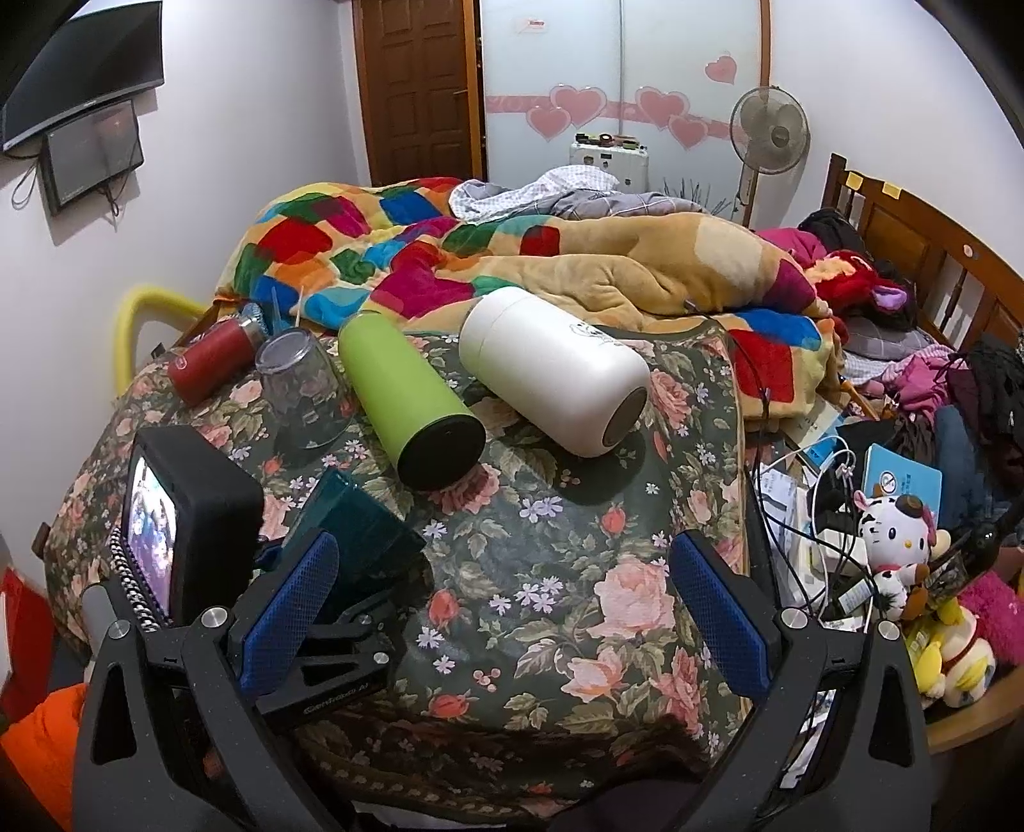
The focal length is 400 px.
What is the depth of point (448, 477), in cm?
27.2
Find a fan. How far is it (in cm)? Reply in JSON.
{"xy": [776, 143], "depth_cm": 99.1}
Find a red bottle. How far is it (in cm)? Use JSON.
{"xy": [229, 345], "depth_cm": 36.1}
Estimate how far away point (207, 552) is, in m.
0.082
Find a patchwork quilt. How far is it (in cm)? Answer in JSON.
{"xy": [336, 252], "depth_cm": 73.9}
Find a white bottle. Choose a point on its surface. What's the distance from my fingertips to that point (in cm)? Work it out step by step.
Where the fingertips would meet: pixel (503, 533), depth ≈ 12.9 cm
White bottle: pixel (581, 385), depth ≈ 23.5 cm
Forward = object depth - fingertip depth = 23.5 - 12.9 = 10.6 cm
Right of the fingertips ≈ 4.8 cm
Down from the fingertips ≈ -5.9 cm
Straight-line distance = √(forward² + right² + down²) = √(10.6² + 4.8² + (-5.9)²) = 13.0 cm
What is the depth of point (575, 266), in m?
0.617
